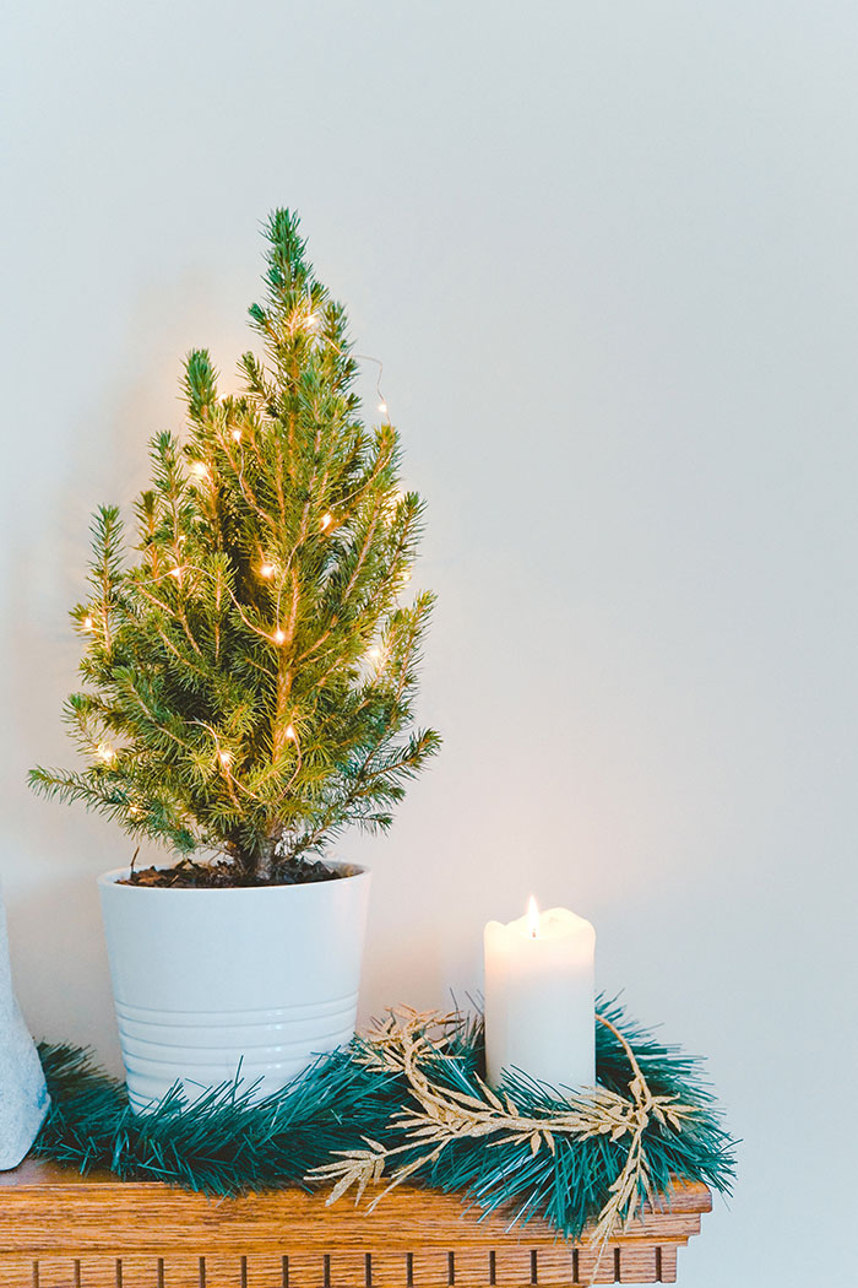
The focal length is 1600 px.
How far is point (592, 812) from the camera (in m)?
1.095
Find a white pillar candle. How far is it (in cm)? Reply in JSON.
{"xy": [541, 997], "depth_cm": 92.5}
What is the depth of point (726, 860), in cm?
109.8
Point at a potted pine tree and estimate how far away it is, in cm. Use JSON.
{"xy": [250, 699], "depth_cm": 95.4}
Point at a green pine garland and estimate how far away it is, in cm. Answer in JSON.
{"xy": [385, 1124], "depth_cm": 91.7}
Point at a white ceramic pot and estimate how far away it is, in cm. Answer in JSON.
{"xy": [233, 979], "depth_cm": 92.1}
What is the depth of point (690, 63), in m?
1.141
